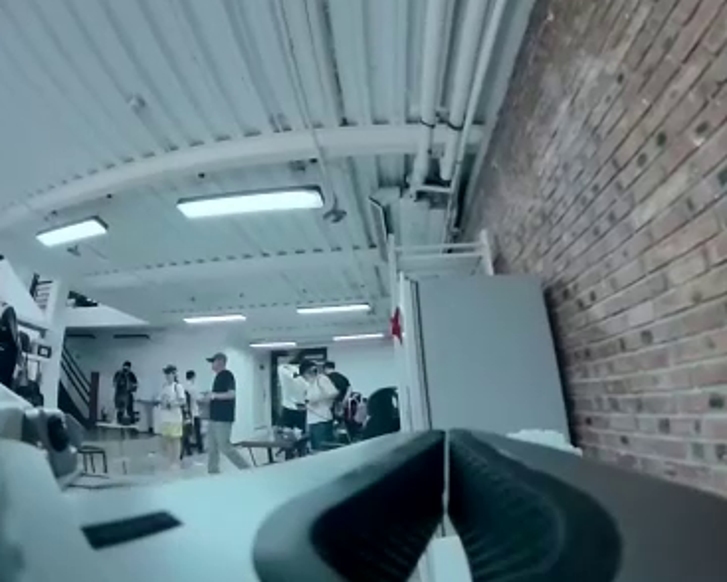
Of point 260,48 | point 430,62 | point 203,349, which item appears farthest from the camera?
point 203,349

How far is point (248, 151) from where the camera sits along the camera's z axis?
6.764 ft

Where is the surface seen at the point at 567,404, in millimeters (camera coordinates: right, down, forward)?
(758, 461, 935)

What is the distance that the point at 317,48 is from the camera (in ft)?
4.840

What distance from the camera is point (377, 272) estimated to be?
4032 mm

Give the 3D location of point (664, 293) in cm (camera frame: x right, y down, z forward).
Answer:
(67.8, 1.6, 46.3)

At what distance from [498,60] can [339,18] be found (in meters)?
0.910

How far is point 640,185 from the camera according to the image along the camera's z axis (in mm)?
503

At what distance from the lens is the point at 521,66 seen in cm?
105.7

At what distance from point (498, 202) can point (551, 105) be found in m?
0.758

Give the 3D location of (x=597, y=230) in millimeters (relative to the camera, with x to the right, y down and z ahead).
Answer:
(696, -184, 709)

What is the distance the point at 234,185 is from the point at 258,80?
3.614 feet

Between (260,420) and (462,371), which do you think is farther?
(260,420)

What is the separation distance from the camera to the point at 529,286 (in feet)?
3.308

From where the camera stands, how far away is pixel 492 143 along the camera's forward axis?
62.60 inches

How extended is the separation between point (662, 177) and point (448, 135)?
1363 mm

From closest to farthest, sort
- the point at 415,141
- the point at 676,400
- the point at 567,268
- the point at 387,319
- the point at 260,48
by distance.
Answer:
the point at 676,400
the point at 567,268
the point at 260,48
the point at 415,141
the point at 387,319

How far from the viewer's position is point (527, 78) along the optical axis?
3.360 feet

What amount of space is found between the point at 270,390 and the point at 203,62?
13.838ft

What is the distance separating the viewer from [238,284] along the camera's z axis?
4.295 meters

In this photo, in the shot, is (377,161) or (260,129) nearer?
(260,129)

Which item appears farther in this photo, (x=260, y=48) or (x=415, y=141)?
(x=415, y=141)

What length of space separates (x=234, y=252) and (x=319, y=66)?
271.0 cm
